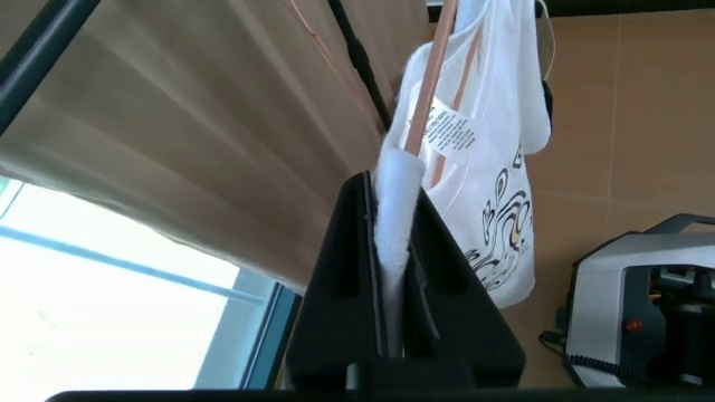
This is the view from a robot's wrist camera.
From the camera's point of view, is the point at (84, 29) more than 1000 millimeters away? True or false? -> false
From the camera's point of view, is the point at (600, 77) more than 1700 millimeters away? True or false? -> false
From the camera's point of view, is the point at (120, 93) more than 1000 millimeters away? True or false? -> false
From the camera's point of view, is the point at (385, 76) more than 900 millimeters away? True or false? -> true
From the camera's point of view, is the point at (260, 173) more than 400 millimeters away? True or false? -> true
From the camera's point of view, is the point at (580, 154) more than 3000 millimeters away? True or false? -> false
